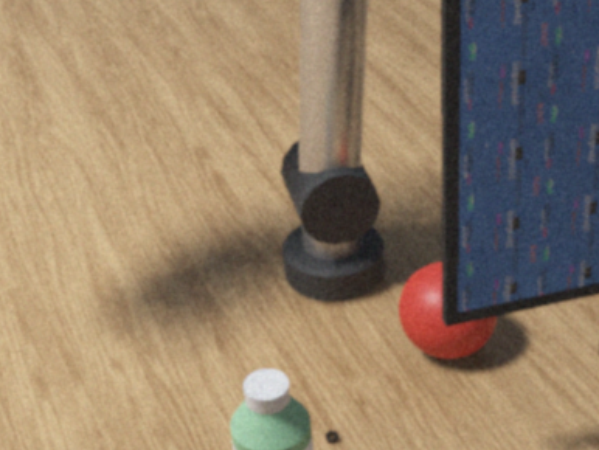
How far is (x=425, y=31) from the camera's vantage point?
4.770 ft

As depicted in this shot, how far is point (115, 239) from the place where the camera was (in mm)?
1129

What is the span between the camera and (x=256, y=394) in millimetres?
769

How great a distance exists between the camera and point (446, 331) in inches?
36.01

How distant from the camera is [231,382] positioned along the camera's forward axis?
95.0cm
